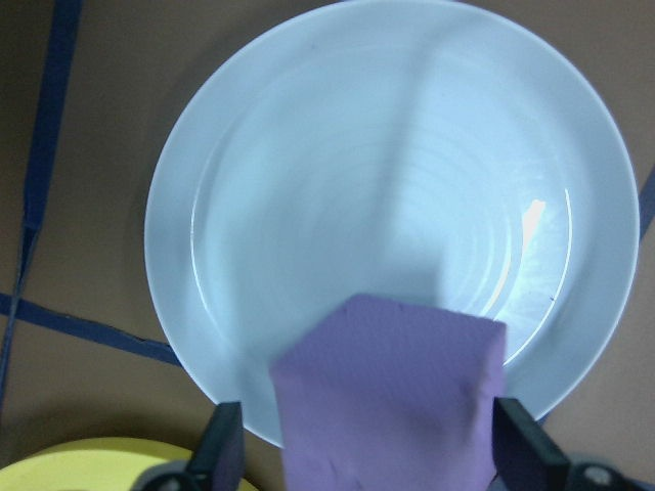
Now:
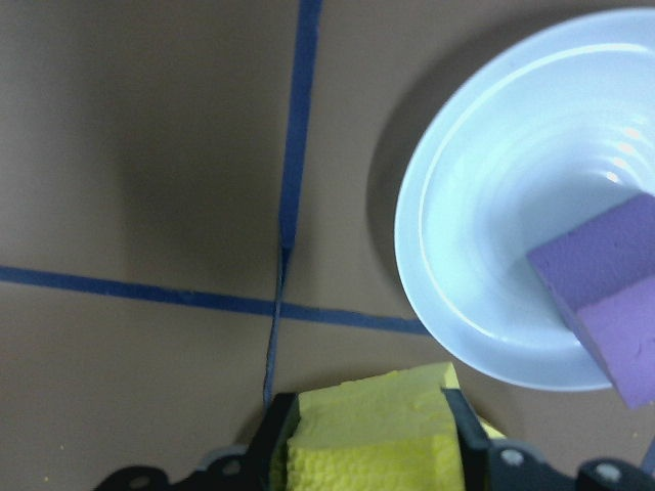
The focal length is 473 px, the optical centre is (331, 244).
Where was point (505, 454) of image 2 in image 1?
on the gripper
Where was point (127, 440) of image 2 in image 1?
out of view
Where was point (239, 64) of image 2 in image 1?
out of view
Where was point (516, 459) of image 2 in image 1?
on the gripper
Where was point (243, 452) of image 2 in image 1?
on the gripper
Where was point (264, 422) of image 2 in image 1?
on the gripper
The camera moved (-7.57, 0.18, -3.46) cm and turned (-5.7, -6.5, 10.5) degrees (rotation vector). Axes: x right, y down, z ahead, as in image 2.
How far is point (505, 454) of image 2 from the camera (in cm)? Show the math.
Match in image 1: it moves with the camera, so can't triangulate
Depth by eye ≈ 11.4 cm
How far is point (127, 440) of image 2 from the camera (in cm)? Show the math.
Match in image 1: out of view, so can't triangulate
Depth by eye ≈ 28.5 cm
